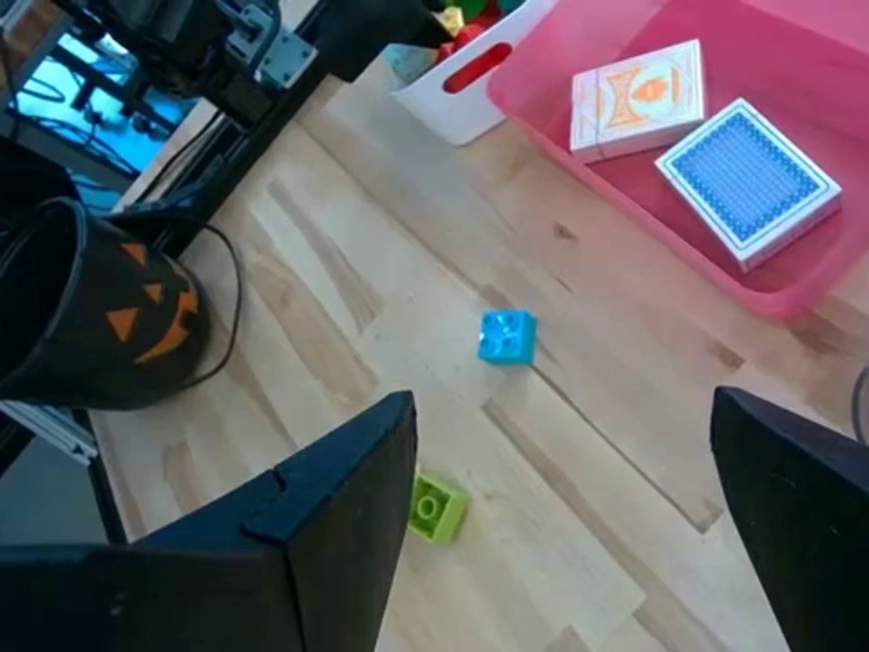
### Would you mind estimating how wide the blue block at 509,325 is?
4cm.

